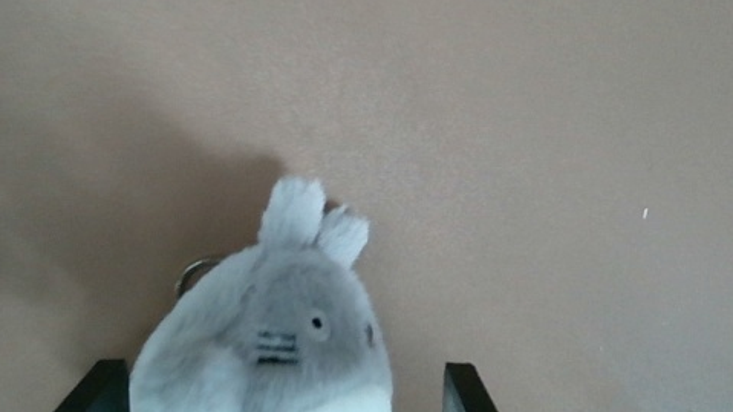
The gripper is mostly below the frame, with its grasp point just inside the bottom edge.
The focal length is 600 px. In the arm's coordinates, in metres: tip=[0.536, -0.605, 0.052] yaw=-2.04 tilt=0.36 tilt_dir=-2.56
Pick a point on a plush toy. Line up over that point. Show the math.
Plush toy: pixel (262, 383)
Spot straight below the gripper: (285, 401)
Offset right in the image ≈ -0.007 m
Offset up in the image ≈ 0.012 m
Image right, in the arm's axes = (cos(yaw), sin(yaw)) = (cos(-2.04), sin(-2.04)) = (-0.452, -0.892)
Image up, in the arm's axes = (-sin(yaw), cos(yaw)) = (0.892, -0.452)
Move = offset right × image right + offset up × image up = -0.007 × (-0.452, -0.892) + 0.012 × (0.892, -0.452) = (0.014, 0.001) m
Goal = tip + move = (0.536, -0.605) + (0.014, 0.001) = (0.550, -0.604) m
Length of the move = √(0.014² + 0.001²) = 0.014 m
Already lined up (within 0.02 m)? 0.014 < 0.02, so yes
